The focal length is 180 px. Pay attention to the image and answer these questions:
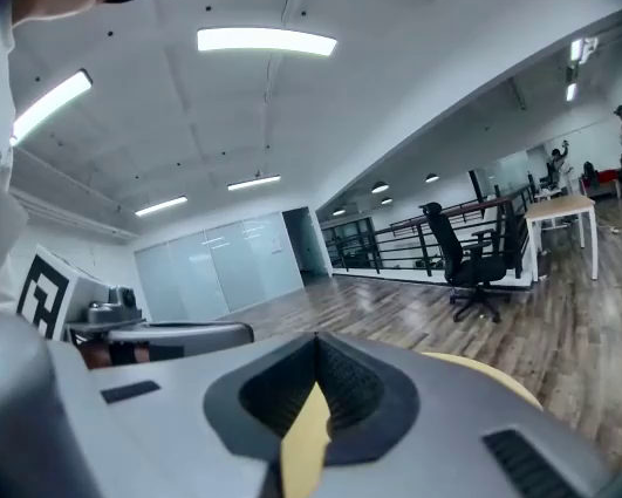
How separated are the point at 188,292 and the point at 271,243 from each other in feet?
8.72

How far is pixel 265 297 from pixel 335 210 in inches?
126.66

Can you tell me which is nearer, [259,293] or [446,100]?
[446,100]

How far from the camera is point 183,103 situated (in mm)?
2039

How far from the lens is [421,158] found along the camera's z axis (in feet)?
15.59

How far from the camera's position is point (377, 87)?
2.03 metres

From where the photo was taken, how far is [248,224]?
477.3 centimetres

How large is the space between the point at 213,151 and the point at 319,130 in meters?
2.47

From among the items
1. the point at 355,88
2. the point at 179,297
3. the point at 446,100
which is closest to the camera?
the point at 446,100

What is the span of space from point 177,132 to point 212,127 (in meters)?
0.70

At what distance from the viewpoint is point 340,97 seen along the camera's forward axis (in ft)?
9.18

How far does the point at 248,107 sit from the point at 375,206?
4.61 m

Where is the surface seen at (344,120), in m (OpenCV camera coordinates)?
(0.667, -2.552, 2.999)

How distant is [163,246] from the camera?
406.1cm

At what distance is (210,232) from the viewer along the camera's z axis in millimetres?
4463

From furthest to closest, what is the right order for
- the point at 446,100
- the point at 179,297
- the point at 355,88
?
the point at 179,297 → the point at 355,88 → the point at 446,100

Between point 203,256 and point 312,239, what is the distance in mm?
3146

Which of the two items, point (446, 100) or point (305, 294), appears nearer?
point (446, 100)

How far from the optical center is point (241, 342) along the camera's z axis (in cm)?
11.8

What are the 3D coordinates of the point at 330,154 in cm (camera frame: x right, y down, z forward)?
(46.9, -225.3, 387.3)

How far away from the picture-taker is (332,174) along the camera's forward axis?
411.5 centimetres

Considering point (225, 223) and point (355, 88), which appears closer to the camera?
point (355, 88)

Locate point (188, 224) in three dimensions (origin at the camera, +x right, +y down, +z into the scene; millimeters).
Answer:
(-3385, -662, 4292)
